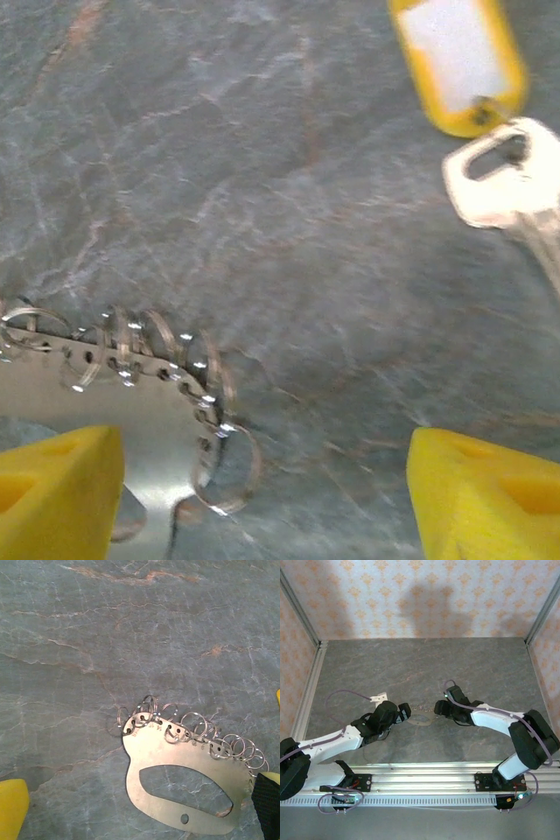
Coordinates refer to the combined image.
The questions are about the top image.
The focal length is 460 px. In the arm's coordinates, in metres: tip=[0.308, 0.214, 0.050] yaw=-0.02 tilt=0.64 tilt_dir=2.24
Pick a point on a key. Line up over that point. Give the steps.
Key: pixel (523, 198)
Going straight down, the gripper lands at: (318, 408)
Gap right in the picture ≈ 0.049 m
Gap up in the picture ≈ 0.053 m
Picture right, in the arm's axes = (cos(yaw), sin(yaw)) = (cos(-0.02), sin(-0.02)) = (1.000, -0.020)
Picture up, in the arm's axes = (-sin(yaw), cos(yaw)) = (0.020, 1.000)
Move = gap right × picture right + gap up × picture up = 0.049 × (1.000, -0.020) + 0.053 × (0.020, 1.000) = (0.050, 0.052) m
Target = tip + move = (0.308, 0.214) + (0.050, 0.052) = (0.358, 0.266) m
Length of the move = √(0.050² + 0.052²) = 0.072 m
Lined up before the move (within 0.02 m)? 0.072 ≥ 0.02, so no
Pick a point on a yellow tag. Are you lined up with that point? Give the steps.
Yellow tag: pixel (457, 46)
Going straight down, the gripper lands at: (318, 408)
Gap right in the picture ≈ 0.035 m
Gap up in the picture ≈ 0.090 m
Picture right, in the arm's axes = (cos(yaw), sin(yaw)) = (cos(-0.02), sin(-0.02)) = (1.000, -0.020)
Picture up, in the arm's axes = (-sin(yaw), cos(yaw)) = (0.020, 1.000)
Move = gap right × picture right + gap up × picture up = 0.035 × (1.000, -0.020) + 0.090 × (0.020, 1.000) = (0.037, 0.089) m
Target = tip + move = (0.308, 0.214) + (0.037, 0.089) = (0.345, 0.303) m
Length of the move = √(0.037² + 0.089²) = 0.096 m
Lined up (within 0.02 m)? 0.096 ≥ 0.02, so no
